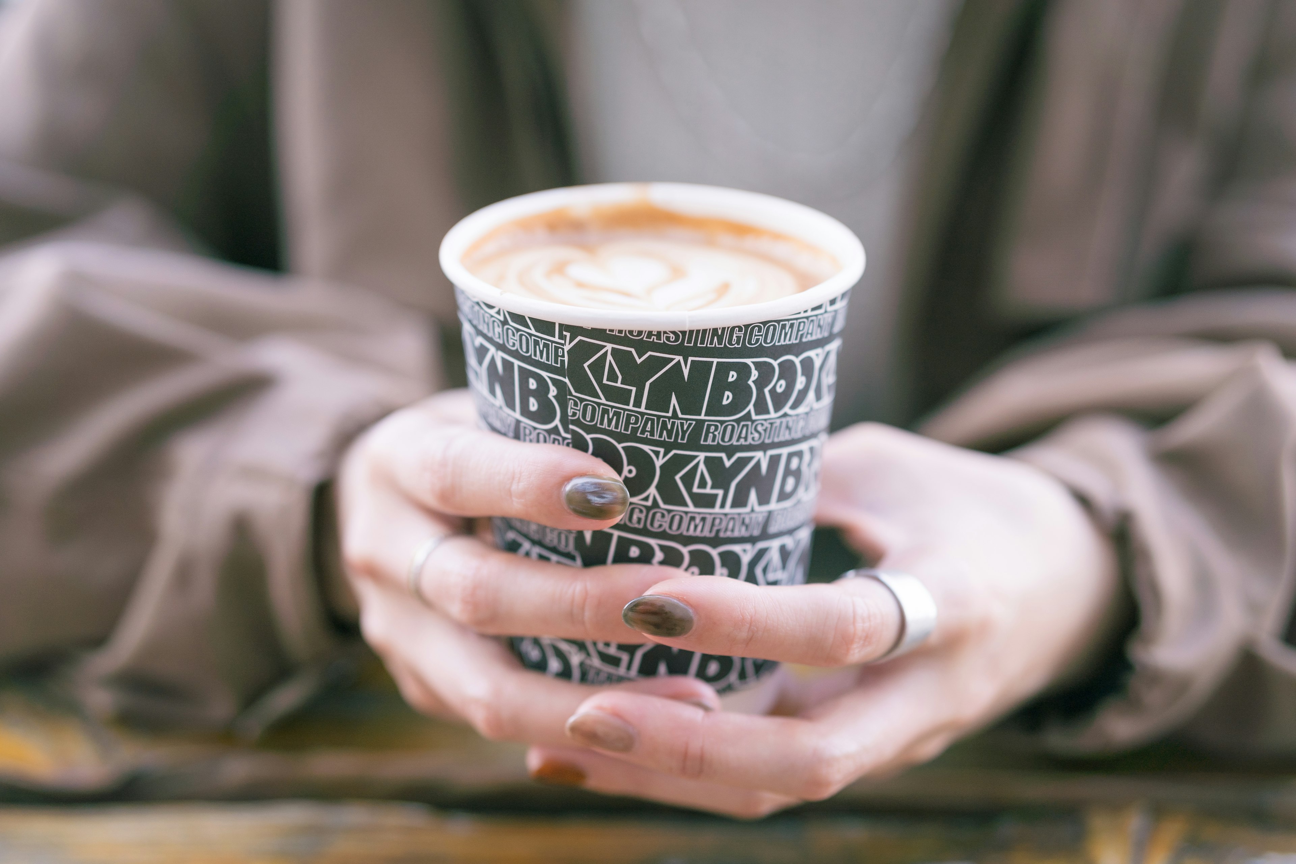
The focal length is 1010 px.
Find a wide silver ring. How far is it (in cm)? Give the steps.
Position in the image: (907, 605)
Endpoints: (885, 570), (920, 644)
Apparent span = √((920 − 885)² + (644 − 570)²) = 82 px
Physical span ≈ 1.7 cm
Depth = focal length × physical span ÷ apparent span = 1010 × 1.7 ÷ 82 = 20.9 cm
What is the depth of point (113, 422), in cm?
27.7
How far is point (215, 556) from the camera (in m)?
0.27
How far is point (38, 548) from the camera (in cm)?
27.5
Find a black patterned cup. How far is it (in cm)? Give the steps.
Position in the image: (666, 417)
Endpoints: (631, 184), (729, 705)
Apparent span = √((729 − 631)² + (705 − 184)²) = 530 px
Physical span ≈ 9.9 cm
Depth = focal length × physical span ÷ apparent span = 1010 × 9.9 ÷ 530 = 18.9 cm
